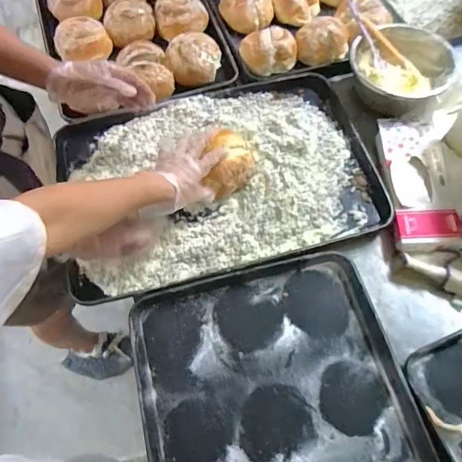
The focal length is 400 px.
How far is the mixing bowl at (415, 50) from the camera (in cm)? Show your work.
Endpoints: (350, 66), (455, 66)
True span ≈ 22.3 cm
Apparent span = 455 − 350 = 105 px
Distance from the camera = focal length × true span / apparent span = 400 × 22.3 / 105 = 85.0 cm
